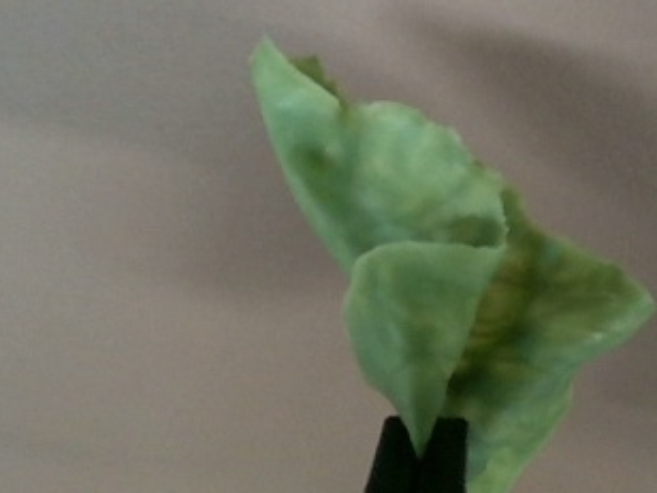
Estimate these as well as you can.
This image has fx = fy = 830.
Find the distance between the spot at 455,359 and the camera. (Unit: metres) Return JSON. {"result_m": 0.152}
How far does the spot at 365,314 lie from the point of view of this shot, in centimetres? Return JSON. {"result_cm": 15.0}
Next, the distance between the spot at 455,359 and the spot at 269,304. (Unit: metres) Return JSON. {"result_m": 0.170}
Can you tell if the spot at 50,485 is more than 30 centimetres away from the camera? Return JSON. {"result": true}
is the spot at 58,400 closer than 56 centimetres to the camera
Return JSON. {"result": true}
